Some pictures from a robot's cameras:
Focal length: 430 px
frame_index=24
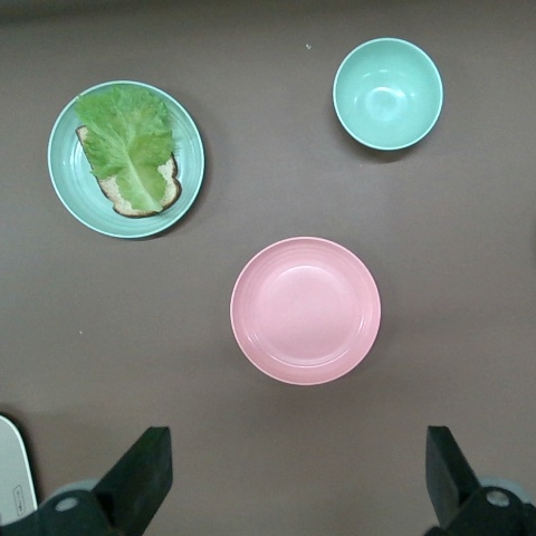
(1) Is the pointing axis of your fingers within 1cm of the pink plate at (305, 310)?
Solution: no
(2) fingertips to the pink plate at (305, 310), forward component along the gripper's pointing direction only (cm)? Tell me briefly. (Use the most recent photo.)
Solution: Roughly 41.8cm ahead of the tips.
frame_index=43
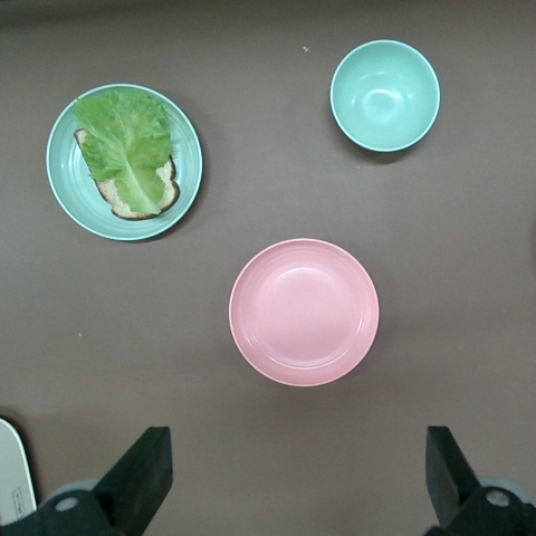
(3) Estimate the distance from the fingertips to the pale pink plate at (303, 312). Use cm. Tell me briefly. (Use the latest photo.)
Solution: Around 42.1cm, I'd say.
